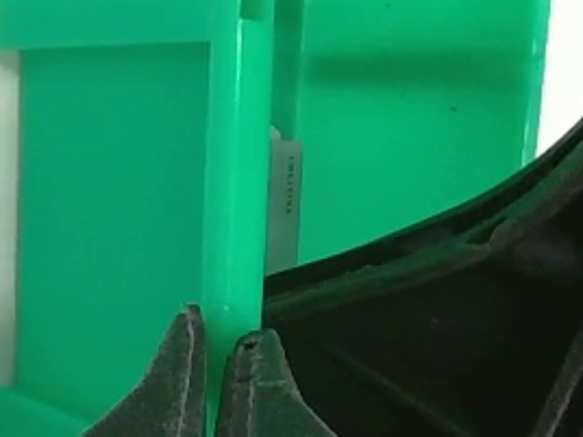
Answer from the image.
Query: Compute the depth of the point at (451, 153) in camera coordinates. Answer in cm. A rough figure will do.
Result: roughly 24 centimeters
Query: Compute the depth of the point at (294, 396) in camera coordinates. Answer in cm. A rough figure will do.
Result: roughly 11 centimeters
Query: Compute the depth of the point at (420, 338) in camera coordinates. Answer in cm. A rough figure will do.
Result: roughly 17 centimeters
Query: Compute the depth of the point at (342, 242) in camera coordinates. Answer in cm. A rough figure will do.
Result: roughly 26 centimeters
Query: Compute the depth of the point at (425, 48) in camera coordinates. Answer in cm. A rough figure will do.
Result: roughly 24 centimeters
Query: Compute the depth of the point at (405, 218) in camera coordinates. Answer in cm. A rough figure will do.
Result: roughly 25 centimeters
